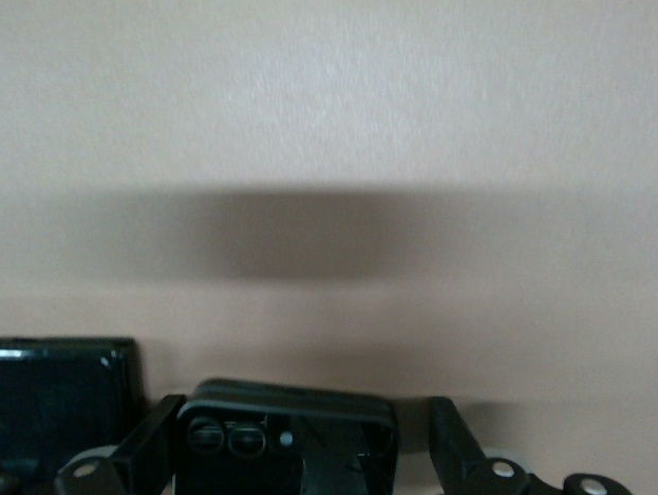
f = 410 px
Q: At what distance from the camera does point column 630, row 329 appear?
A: 13.3 centimetres
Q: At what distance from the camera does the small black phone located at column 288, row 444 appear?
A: 12.7 centimetres
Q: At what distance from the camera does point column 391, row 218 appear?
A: 12.8 centimetres
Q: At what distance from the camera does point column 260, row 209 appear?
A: 12.8 centimetres
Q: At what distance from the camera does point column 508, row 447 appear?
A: 14.2 centimetres
